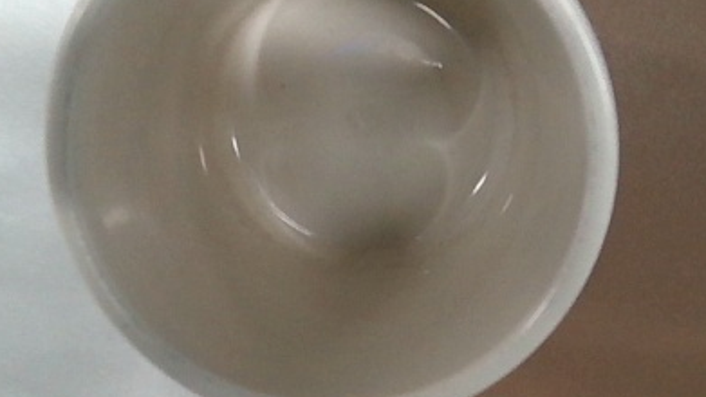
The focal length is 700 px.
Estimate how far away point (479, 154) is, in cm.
18.9
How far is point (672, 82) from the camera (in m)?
0.239
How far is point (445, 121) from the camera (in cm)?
19.1
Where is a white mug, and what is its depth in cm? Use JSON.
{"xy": [336, 141], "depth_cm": 19.3}
